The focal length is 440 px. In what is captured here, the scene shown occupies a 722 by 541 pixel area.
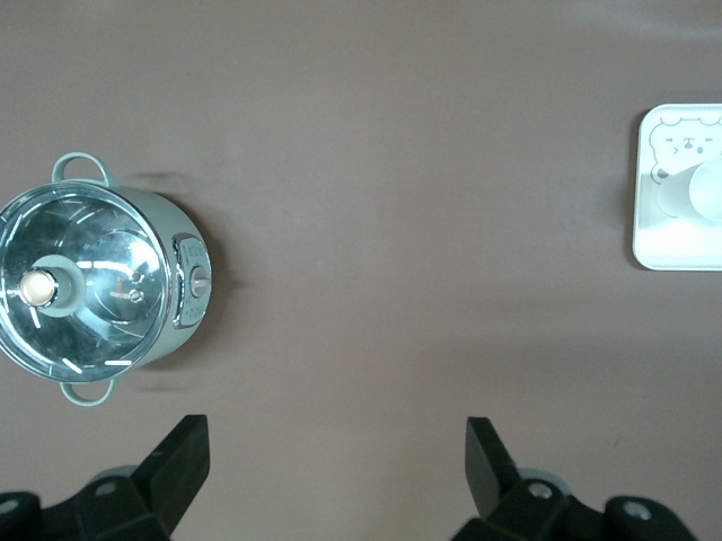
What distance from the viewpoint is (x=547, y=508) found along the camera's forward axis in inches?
3.85

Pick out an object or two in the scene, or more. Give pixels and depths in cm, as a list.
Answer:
- tray (677, 242): 59.0 cm

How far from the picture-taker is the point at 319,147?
24.31 inches

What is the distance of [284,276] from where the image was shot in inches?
24.99

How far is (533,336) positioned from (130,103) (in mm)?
670

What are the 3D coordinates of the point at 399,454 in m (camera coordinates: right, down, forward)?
(0.052, 0.265, 0.643)

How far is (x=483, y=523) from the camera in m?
0.087

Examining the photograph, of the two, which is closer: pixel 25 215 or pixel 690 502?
pixel 25 215

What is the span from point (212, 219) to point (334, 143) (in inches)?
8.18

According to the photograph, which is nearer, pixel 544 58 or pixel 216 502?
pixel 544 58

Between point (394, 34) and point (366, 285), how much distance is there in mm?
351

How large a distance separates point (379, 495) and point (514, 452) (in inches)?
8.24

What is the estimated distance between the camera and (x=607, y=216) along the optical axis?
600 millimetres

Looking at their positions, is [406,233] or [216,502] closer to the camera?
[406,233]

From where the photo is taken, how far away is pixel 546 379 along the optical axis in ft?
2.038

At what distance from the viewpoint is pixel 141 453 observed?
670 mm

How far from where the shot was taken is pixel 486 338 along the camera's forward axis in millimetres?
623

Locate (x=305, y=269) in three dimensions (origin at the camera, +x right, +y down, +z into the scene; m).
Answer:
(-0.086, -0.008, 0.632)
